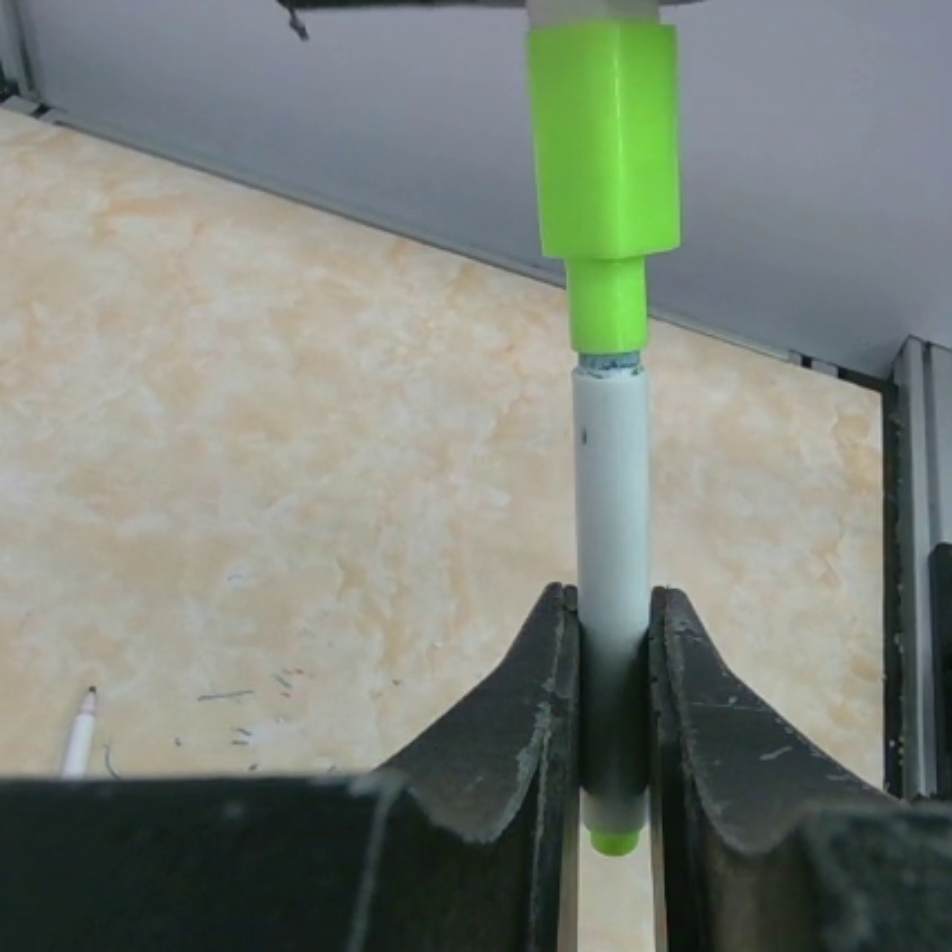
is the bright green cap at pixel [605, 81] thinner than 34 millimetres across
Yes.

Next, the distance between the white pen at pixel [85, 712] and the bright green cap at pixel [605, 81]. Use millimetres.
426 millimetres.

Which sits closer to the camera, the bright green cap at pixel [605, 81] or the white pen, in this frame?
The bright green cap.

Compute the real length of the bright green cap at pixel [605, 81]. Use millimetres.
34 millimetres.

